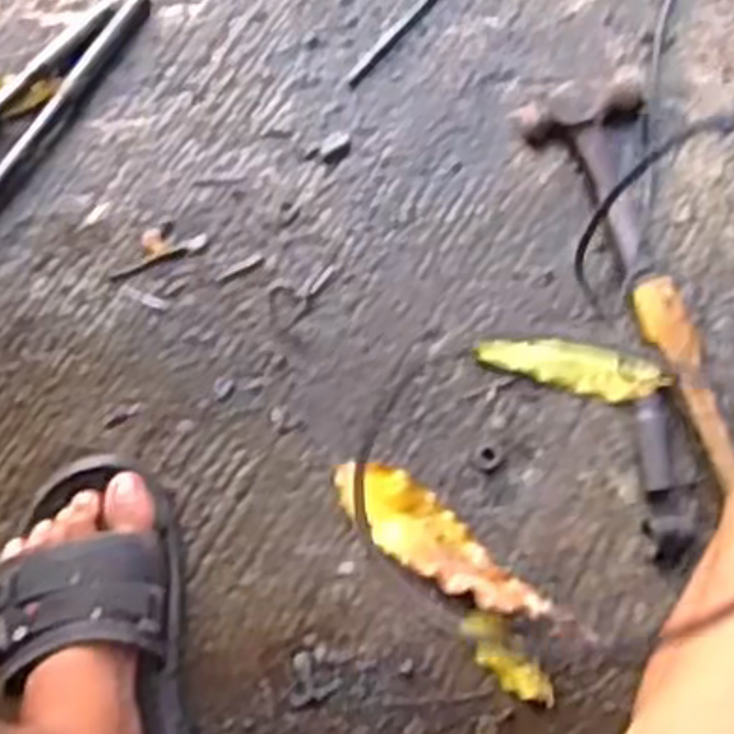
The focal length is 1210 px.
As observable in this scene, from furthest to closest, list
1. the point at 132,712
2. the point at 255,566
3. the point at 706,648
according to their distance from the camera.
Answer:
the point at 255,566, the point at 132,712, the point at 706,648

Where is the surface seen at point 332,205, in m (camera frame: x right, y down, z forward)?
(-0.025, -0.117, 0.869)

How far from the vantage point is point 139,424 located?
0.849 m

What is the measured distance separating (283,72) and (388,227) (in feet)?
0.467

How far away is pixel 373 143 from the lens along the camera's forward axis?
2.870ft

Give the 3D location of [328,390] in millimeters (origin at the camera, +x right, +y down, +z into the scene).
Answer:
(-27, 16, 848)

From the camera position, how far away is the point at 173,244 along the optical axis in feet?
2.846

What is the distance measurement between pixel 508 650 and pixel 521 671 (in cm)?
1.5

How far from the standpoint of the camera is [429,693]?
0.811 metres

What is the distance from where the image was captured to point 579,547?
82.3 cm

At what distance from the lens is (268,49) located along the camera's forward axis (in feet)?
2.917

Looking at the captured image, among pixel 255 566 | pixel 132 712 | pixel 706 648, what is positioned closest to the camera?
pixel 706 648

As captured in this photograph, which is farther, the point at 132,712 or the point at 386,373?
the point at 386,373

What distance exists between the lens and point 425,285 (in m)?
0.856

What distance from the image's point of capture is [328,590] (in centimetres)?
82.2

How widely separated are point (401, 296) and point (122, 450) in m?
0.221

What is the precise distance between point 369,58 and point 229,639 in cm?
42.2

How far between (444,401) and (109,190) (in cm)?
28.6

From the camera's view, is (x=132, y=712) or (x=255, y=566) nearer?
(x=132, y=712)

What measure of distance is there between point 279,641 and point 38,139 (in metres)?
0.393

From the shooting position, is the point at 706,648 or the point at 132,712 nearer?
the point at 706,648

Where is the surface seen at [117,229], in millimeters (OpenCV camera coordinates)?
(-179, -99, 868)

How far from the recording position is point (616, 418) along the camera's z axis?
0.836m
